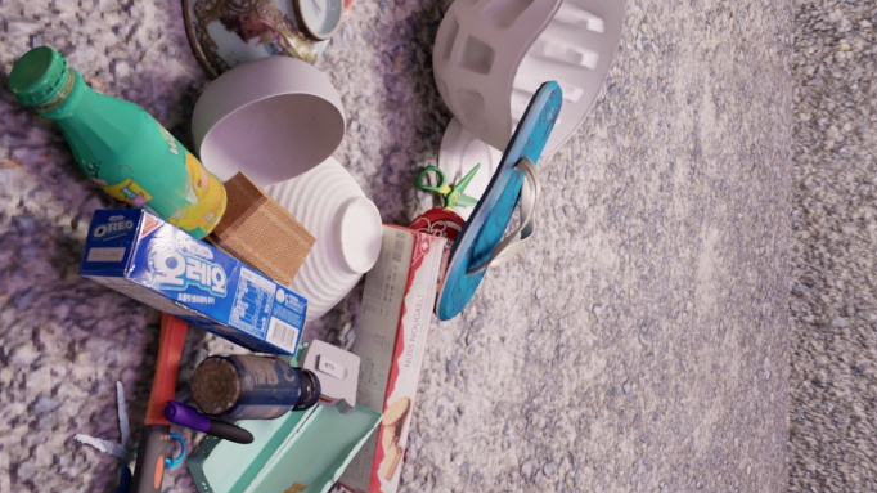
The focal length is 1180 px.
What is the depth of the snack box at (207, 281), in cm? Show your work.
Endpoints: (87, 231), (302, 329)
True size ≈ 19.2 cm
Size in the image = sqrt((302 - 87)^2 + (329 - 231)^2) = 236 px
Depth = focal length * true size / size in the image = 1180 * 19.2 / 236 = 96.0 cm
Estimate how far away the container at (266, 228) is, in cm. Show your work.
Endpoints: (223, 184), (314, 241)
True size ≈ 9.5 cm
Size in the image = sqrt((314 - 223)^2 + (241 - 184)^2) = 107 px
Depth = focal length * true size / size in the image = 1180 * 9.5 / 107 = 104.8 cm
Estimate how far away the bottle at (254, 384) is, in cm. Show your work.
Endpoints: (189, 387), (320, 388)
True size ≈ 11.4 cm
Size in the image = sqrt((320 - 189)^2 + (388 - 387)^2) = 131 px
Depth = focal length * true size / size in the image = 1180 * 11.4 / 131 = 102.7 cm
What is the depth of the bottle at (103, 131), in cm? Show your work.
Endpoints: (19, 57), (210, 231)
True size ≈ 20.0 cm
Size in the image = sqrt((210 - 19)^2 + (231 - 57)^2) = 258 px
Depth = focal length * true size / size in the image = 1180 * 20.0 / 258 = 91.5 cm
